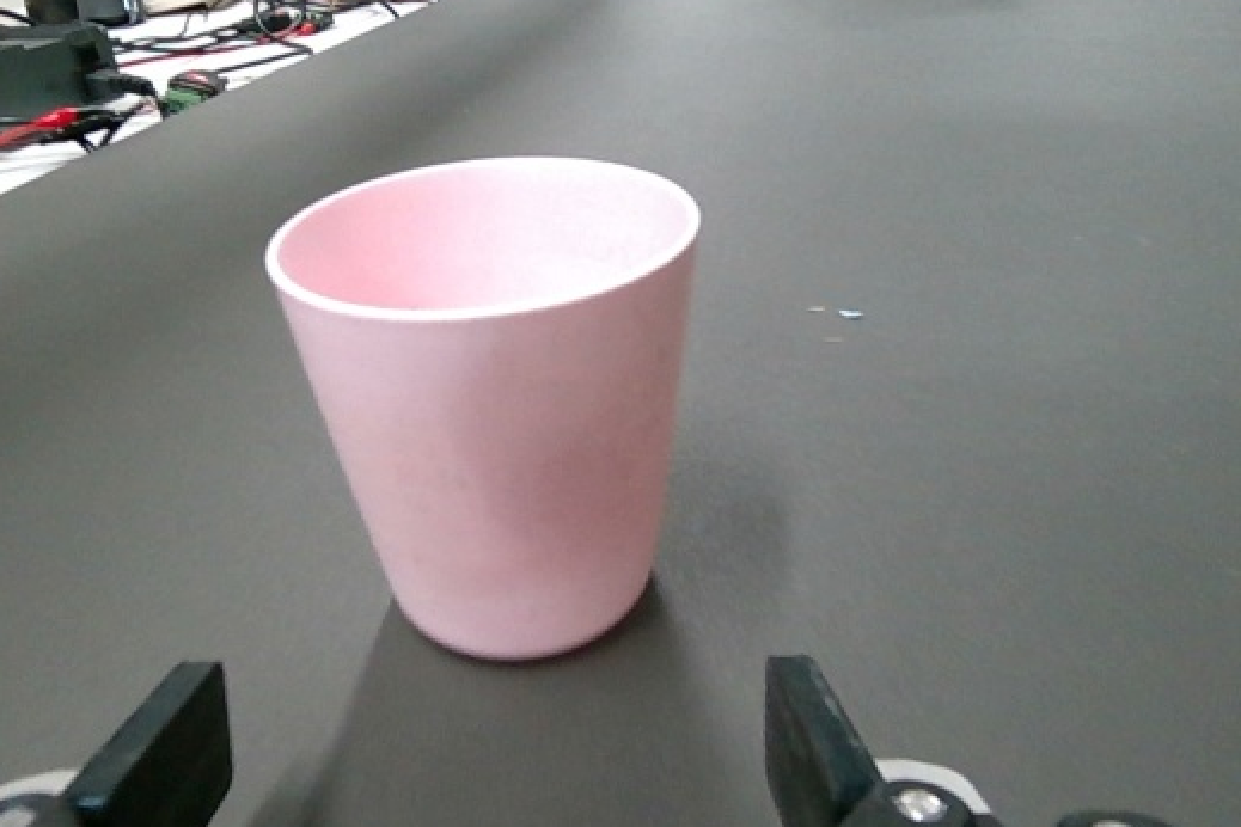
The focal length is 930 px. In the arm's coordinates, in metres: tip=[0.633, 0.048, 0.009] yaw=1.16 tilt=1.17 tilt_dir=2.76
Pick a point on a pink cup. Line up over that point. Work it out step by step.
Pink cup: at (486, 311)
Where the gripper would land: (502, 721)
Error right in the picture ≈ 0.007 m
Error up in the picture ≈ 0.004 m
Picture right, in the arm's axes = (cos(yaw), sin(yaw)) = (cos(1.16), sin(1.16)) = (0.399, 0.917)
Picture up, in the arm's axes = (-sin(yaw), cos(yaw)) = (-0.917, 0.399)
Move = error right × picture right + error up × picture up = 0.007 × (0.399, 0.917) + 0.004 × (-0.917, 0.399) = (-0.001, 0.008) m
New position = tip + move = (0.633, 0.048) + (-0.001, 0.008) = (0.632, 0.056) m
Length of the move = √((-0.001)² + 0.008²) = 0.008 m
Already lined up (within 0.02 m)? 0.008 < 0.02, so yes
